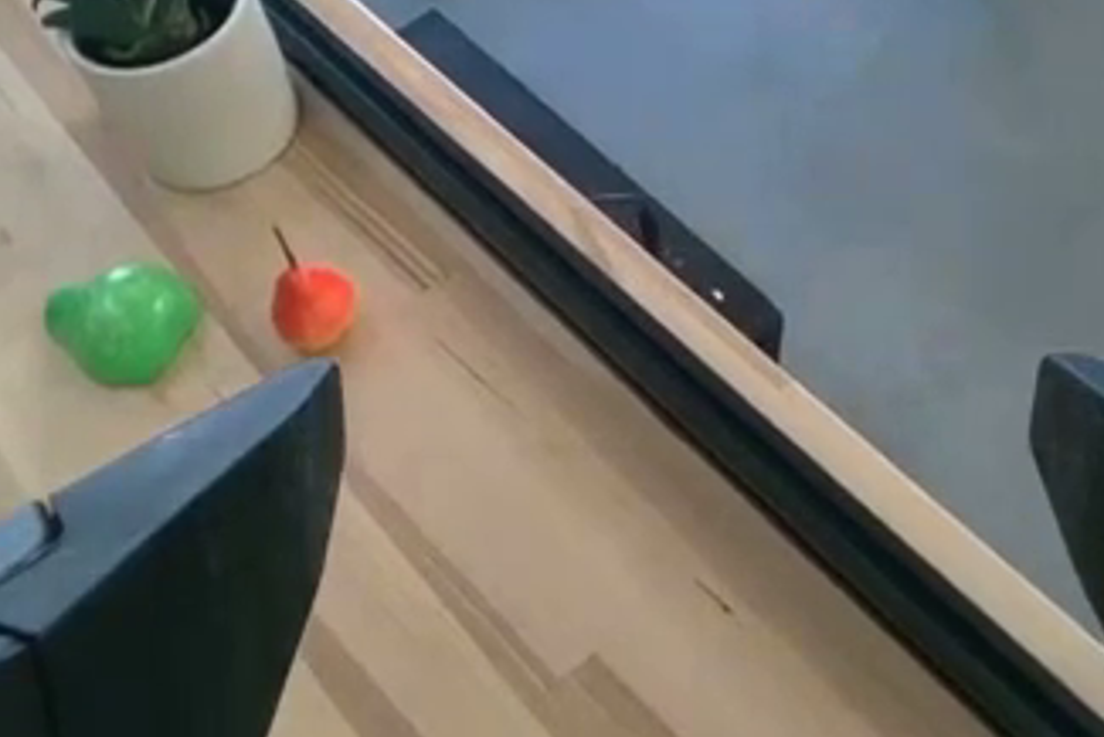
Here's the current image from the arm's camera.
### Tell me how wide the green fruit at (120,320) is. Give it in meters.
0.046 m.

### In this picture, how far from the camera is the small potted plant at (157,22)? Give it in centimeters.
42.5 cm.

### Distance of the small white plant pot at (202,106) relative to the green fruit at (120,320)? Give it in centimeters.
8.8 cm.

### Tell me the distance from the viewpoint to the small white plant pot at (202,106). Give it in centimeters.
43.1 cm.

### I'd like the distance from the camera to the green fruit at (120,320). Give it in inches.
16.1 in.

